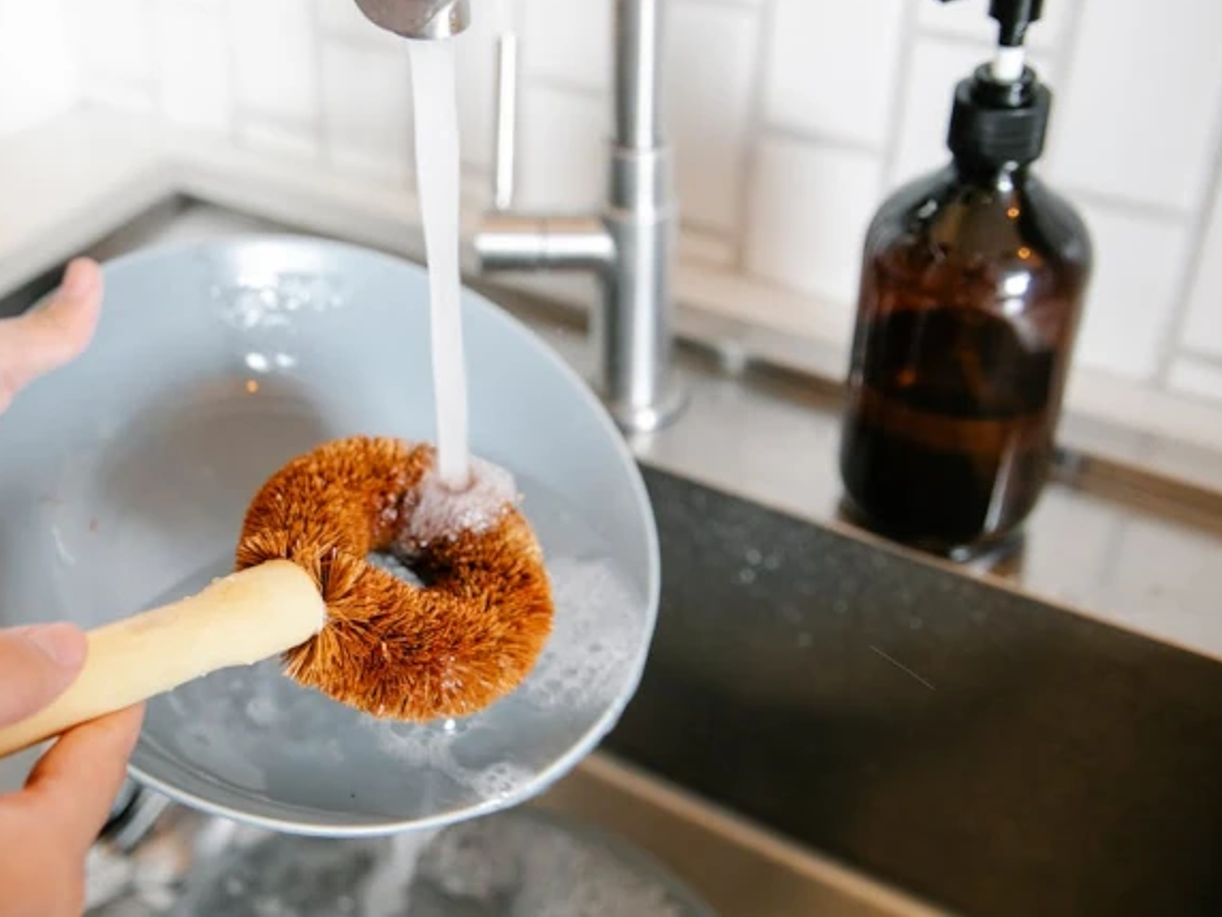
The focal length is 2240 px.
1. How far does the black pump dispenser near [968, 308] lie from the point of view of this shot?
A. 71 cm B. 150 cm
A. 71 cm
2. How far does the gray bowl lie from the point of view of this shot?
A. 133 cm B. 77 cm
B. 77 cm
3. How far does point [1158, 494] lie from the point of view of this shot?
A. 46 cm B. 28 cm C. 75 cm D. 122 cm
C. 75 cm
